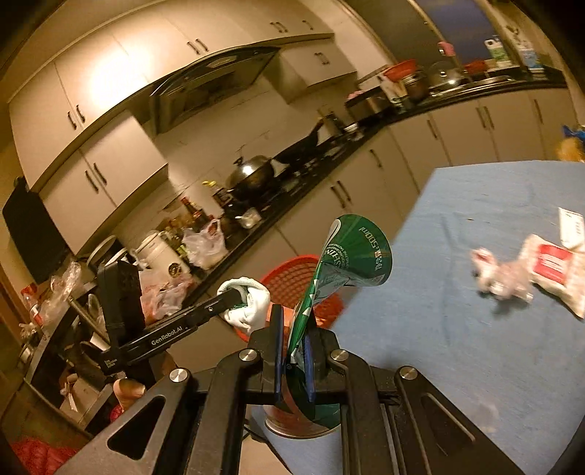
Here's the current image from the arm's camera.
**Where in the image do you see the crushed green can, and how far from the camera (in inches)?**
(x=351, y=256), 4.8 in

